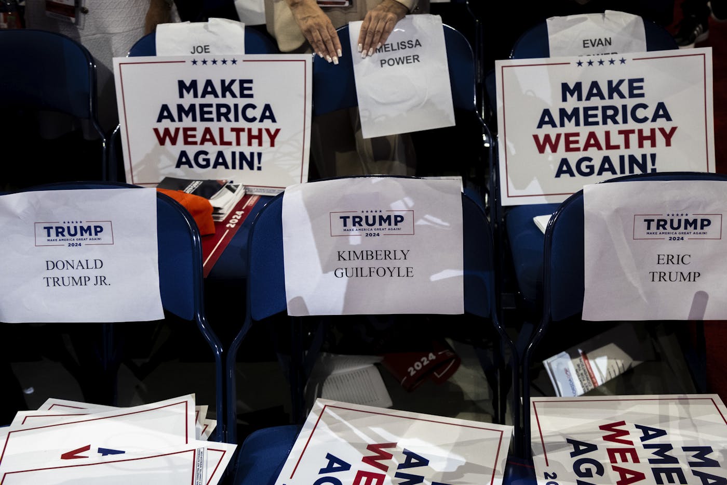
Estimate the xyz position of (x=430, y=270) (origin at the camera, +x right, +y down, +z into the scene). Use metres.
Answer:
(0.15, 0.06, 1.45)

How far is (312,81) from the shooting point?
2.20 m

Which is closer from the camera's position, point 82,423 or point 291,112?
point 82,423

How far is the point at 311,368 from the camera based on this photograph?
2082 mm

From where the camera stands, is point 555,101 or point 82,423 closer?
point 82,423

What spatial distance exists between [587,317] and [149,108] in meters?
1.53

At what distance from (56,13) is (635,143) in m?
2.12

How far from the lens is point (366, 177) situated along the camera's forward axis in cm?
141

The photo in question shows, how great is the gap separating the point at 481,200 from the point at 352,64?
2.25ft

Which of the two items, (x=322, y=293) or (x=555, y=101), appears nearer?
(x=322, y=293)

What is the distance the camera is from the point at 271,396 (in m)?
2.19

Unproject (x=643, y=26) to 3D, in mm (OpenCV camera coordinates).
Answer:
(908, -700, 2135)

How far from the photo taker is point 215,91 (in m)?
2.15

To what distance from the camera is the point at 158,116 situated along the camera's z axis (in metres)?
2.18

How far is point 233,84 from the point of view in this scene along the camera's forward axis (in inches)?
84.5

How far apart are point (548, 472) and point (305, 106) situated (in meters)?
1.36

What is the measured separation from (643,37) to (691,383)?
3.77 ft

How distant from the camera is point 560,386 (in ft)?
7.07

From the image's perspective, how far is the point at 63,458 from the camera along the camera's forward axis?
131cm

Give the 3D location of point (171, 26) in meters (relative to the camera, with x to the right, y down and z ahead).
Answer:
(-0.66, -0.74, 2.25)

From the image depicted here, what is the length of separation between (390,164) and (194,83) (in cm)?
77
